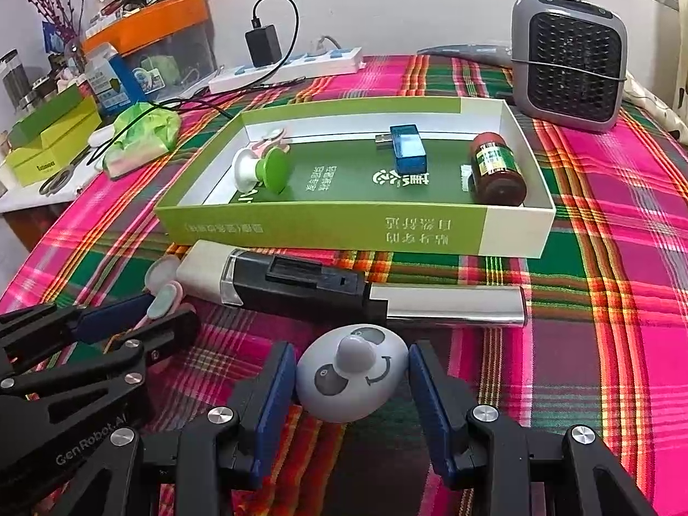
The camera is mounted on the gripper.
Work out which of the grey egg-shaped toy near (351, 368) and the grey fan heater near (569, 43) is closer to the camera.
Looking at the grey egg-shaped toy near (351, 368) and the grey fan heater near (569, 43), what sits nearer the lens is the grey egg-shaped toy.
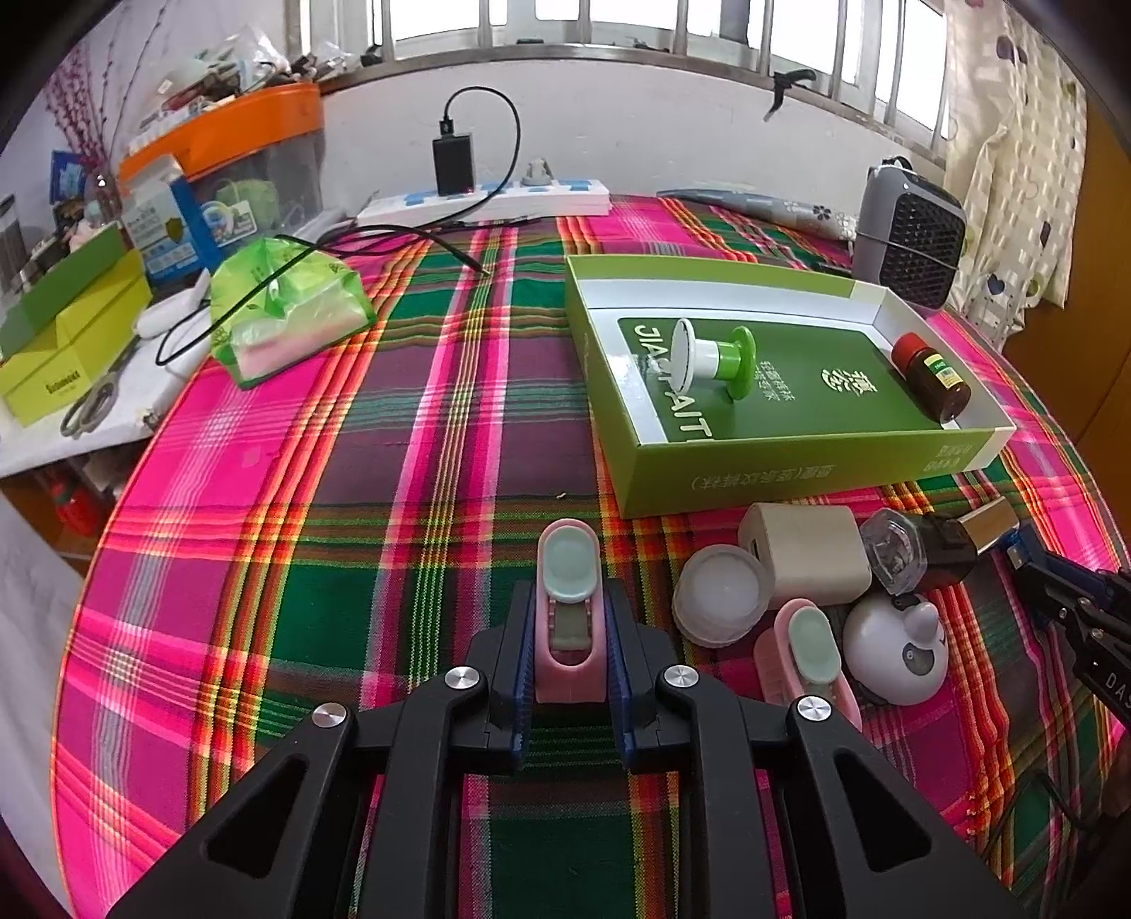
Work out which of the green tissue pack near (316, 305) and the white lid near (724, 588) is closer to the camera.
Looking at the green tissue pack near (316, 305) and the white lid near (724, 588), what sits nearer the lens is the white lid.
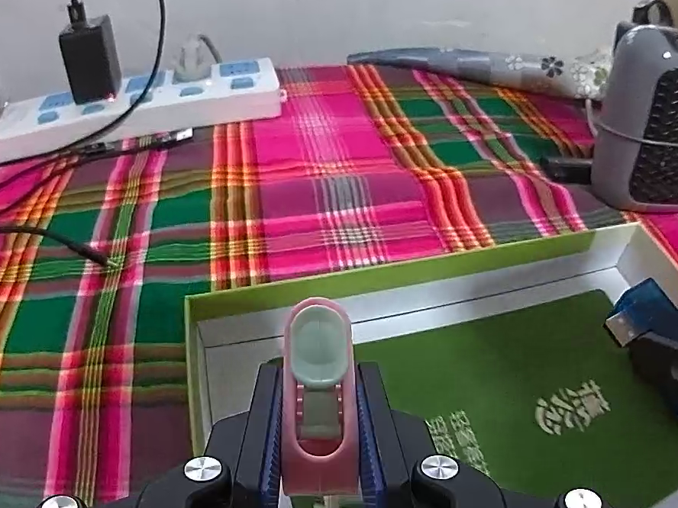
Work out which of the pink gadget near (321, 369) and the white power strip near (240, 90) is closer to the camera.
Looking at the pink gadget near (321, 369) and the white power strip near (240, 90), what sits nearer the lens is the pink gadget.
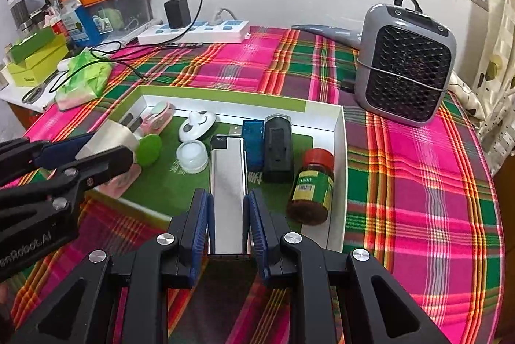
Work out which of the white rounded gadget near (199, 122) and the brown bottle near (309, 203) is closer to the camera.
Looking at the white rounded gadget near (199, 122) and the brown bottle near (309, 203), what sits nearer the lens is the brown bottle.
